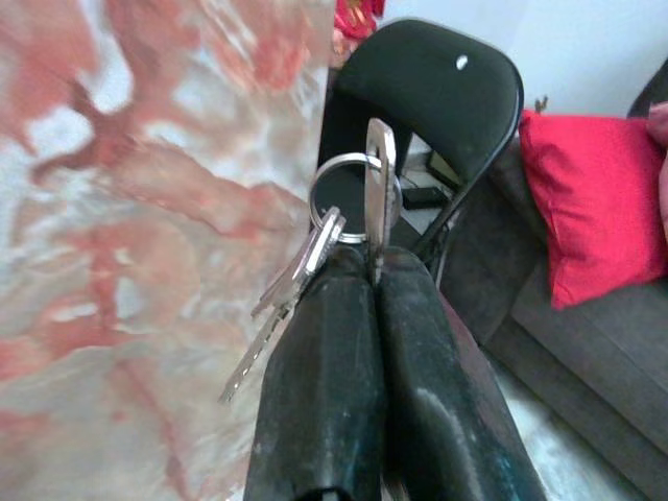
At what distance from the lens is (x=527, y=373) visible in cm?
94.3

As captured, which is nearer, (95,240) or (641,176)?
(95,240)

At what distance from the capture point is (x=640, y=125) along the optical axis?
2.552ft

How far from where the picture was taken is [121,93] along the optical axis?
209 mm

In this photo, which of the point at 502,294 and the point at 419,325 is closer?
the point at 419,325

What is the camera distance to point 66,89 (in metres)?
0.193

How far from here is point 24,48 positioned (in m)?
0.176

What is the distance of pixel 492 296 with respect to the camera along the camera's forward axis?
90.7cm

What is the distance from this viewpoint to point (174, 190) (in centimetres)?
25.8

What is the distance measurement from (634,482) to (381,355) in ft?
3.768

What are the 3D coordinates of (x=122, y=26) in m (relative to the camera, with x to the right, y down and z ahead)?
(-0.098, -0.102, 0.194)

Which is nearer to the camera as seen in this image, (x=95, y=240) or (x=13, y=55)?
(x=13, y=55)

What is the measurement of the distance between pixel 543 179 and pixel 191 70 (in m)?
0.700

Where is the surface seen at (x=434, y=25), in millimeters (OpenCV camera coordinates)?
(184, -396, 745)

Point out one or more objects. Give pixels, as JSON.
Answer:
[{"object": "folding chair", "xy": [427, 94]}]

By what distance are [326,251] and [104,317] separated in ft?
0.813

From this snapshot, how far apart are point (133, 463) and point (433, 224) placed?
1.765 feet

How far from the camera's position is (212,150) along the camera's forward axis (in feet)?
0.854
